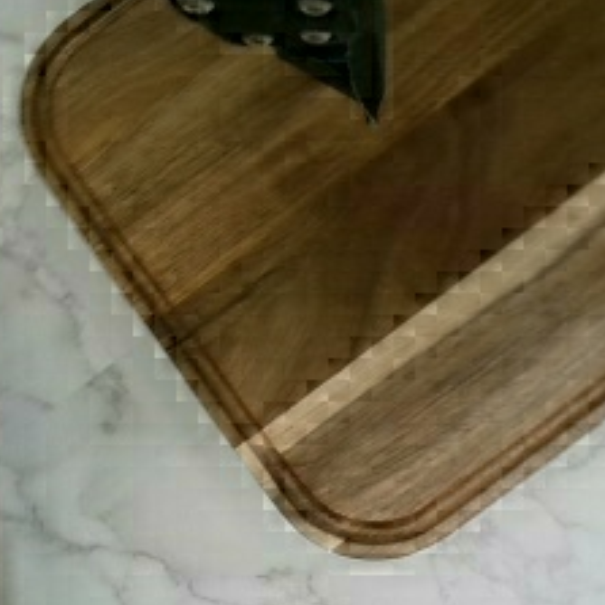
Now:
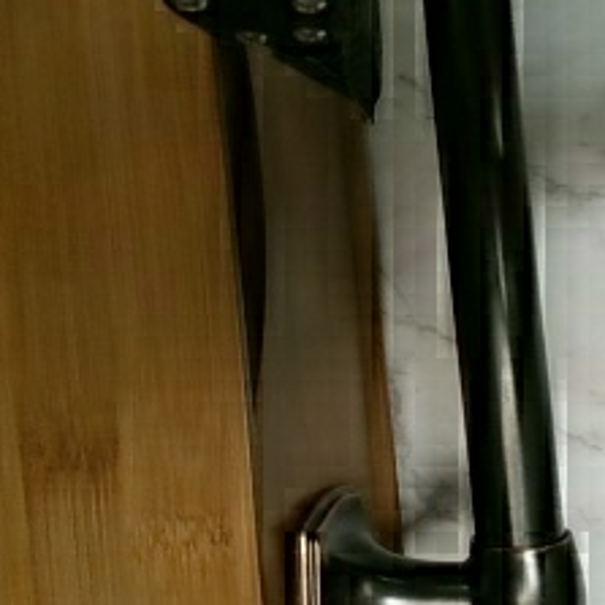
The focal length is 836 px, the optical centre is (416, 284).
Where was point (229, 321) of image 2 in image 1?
out of view
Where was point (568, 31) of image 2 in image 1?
[61, 439]
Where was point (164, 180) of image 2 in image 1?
out of view
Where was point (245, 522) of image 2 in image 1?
out of view
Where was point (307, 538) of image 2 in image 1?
out of view
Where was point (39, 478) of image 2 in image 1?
out of view
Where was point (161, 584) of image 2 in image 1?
out of view
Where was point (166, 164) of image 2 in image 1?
out of view
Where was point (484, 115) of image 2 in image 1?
out of view
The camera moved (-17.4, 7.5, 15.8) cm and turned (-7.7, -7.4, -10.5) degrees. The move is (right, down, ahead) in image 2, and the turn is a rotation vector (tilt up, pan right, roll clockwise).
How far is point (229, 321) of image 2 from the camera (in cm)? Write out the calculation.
Match in image 1: out of view, so can't triangulate
Depth ≈ 16.3 cm
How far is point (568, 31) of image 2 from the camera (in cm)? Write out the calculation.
Match in image 1: (61, 439)
Lens distortion: small
With the camera's turn undone = (61, 439) rotated by (7.7, 7.4, 10.5) degrees = (174, 267)
Parallax in x = 174 - 568 = -394 px
Pixels from centre = 174 - 416 = -242 px
Depth = (focal length · move right - pixels from centre · move ahead) / parallax = (836 · (-17.4) - (-242) · 15.8) / (-394) = (-14546.4 - (-3823.6)) / (-394) = -10722.8 / (-394) = 27.2 cm
